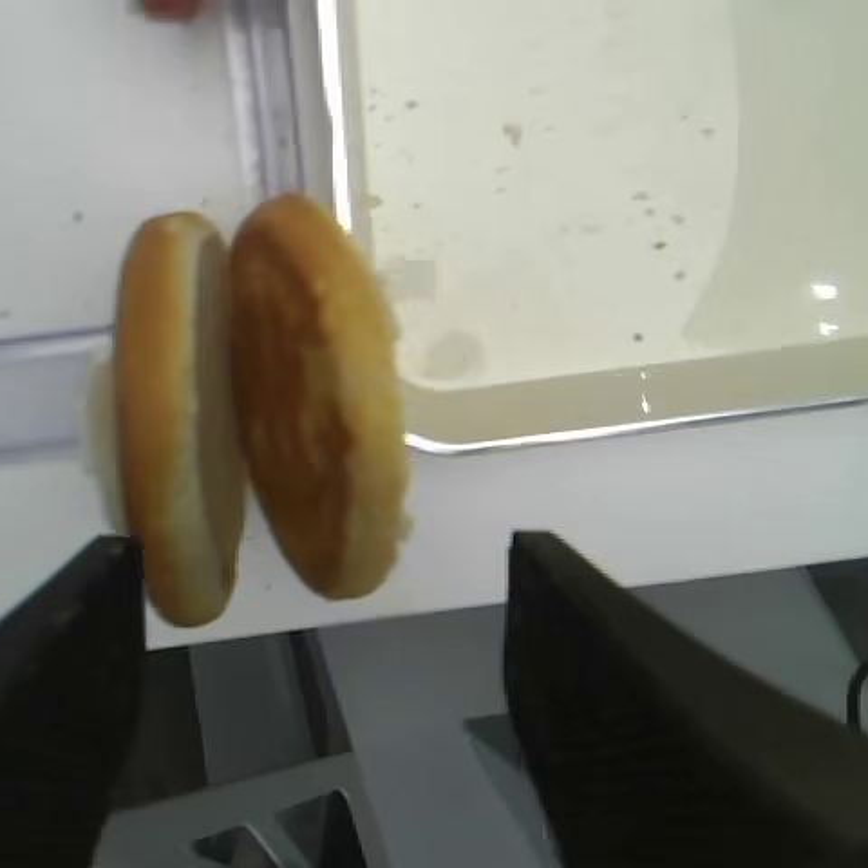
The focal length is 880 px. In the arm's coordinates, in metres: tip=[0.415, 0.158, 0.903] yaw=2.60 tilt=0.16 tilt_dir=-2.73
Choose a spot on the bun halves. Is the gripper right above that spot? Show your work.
Bun halves: at (255, 407)
Spot straight below the gripper: (293, 453)
Offset right in the image ≈ -0.007 m
Offset up in the image ≈ 0.003 m
Image right, in the arm's axes = (cos(yaw), sin(yaw)) = (cos(2.60), sin(2.60)) = (-0.857, 0.516)
Image up, in the arm's axes = (-sin(yaw), cos(yaw)) = (-0.516, -0.857)
Move = offset right × image right + offset up × image up = -0.007 × (-0.857, 0.516) + 0.003 × (-0.516, -0.857) = (0.004, -0.006) m
New position = tip + move = (0.415, 0.158) + (0.004, -0.006) = (0.419, 0.152) m
Length of the move = √(0.004² + (-0.006)²) = 0.007 m
Lined up (within 0.02 m)? 0.007 < 0.02, so yes
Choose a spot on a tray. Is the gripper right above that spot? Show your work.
Tray: at (554, 387)
Spot straight below the gripper: (293, 453)
Offset right in the image ≈ 0.079 m
Offset up in the image ≈ -0.003 m
Image right, in the arm's axes = (cos(yaw), sin(yaw)) = (cos(2.60), sin(2.60)) = (-0.857, 0.516)
Image up, in the arm's axes = (-sin(yaw), cos(yaw)) = (-0.516, -0.857)
Move = offset right × image right + offset up × image up = 0.079 × (-0.857, 0.516) + (-0.003) × (-0.516, -0.857) = (-0.066, 0.043) m
New position = tip + move = (0.415, 0.158) + (-0.066, 0.043) = (0.349, 0.201) m
Length of the move = √((-0.066)² + 0.043²) = 0.079 m
Lined up (within 0.02 m)? 0.079 ≥ 0.02, so no
